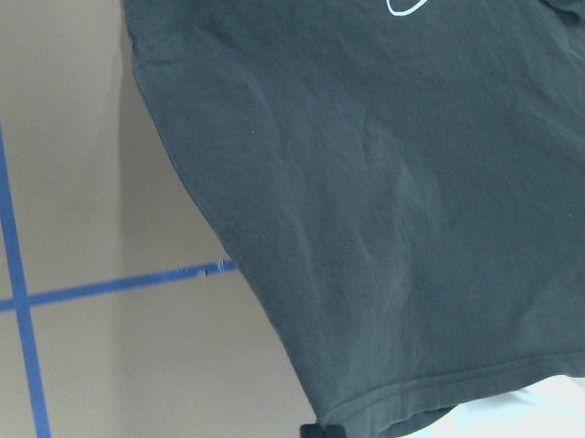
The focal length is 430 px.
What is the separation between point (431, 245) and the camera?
1.185 ft

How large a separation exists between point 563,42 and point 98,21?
1.486 ft

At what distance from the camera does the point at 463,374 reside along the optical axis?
13.22 inches

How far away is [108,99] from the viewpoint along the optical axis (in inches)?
14.03

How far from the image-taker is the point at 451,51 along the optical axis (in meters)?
0.405

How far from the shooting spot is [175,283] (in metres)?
0.365

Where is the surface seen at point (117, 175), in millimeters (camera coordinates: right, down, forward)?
(-148, -39, 359)

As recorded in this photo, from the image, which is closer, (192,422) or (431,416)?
(431,416)

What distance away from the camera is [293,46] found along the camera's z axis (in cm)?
35.9

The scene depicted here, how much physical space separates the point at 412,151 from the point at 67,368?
0.340 meters

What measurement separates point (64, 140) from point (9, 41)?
88 millimetres

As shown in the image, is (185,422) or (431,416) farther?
(185,422)

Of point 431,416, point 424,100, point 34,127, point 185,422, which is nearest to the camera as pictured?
point 431,416

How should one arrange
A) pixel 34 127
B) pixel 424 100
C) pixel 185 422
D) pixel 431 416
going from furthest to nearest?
pixel 424 100 > pixel 185 422 > pixel 34 127 > pixel 431 416

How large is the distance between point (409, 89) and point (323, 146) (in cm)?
11.4

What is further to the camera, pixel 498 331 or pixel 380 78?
pixel 380 78

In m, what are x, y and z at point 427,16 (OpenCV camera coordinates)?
(0.127, -0.194, 0.401)

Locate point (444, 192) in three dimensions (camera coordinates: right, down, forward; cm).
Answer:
(13.5, -2.6, 37.9)

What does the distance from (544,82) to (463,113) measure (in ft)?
0.333

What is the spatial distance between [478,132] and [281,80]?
0.195 meters

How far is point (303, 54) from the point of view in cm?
36.0

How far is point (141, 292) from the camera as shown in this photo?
35.7cm

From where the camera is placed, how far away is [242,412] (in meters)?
0.379
